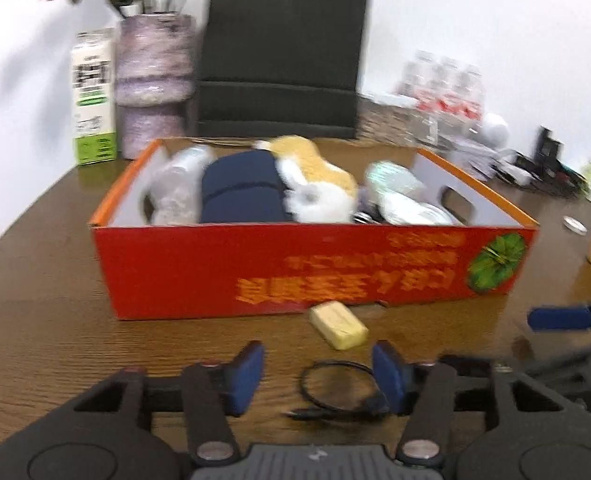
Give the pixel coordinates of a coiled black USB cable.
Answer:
[335, 391]

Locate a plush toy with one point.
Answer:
[317, 175]

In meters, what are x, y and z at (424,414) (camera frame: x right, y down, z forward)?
(0.029, 0.039, 0.068)

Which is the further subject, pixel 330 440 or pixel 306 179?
pixel 306 179

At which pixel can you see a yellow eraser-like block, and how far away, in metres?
(338, 325), 0.211 metres

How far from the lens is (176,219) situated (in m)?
0.306

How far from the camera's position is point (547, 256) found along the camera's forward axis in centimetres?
35.0

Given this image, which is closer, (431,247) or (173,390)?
(173,390)

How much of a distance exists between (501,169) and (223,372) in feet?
2.426

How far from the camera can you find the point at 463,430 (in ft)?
0.507

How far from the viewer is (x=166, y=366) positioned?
0.186 meters

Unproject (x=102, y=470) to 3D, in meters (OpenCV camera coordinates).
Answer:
(-0.036, 0.040, 0.046)

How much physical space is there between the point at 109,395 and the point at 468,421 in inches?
7.01

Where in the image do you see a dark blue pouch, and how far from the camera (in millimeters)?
[241, 192], 259 millimeters

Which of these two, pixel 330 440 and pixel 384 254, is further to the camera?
pixel 384 254

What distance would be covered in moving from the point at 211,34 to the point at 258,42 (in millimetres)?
74

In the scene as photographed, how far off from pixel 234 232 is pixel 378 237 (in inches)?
3.37

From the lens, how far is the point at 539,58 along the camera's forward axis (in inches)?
24.47

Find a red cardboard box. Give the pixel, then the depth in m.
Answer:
(191, 271), 0.200 m

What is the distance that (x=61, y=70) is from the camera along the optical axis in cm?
51.1

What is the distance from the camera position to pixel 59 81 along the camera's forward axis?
519mm

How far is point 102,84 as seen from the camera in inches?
18.57
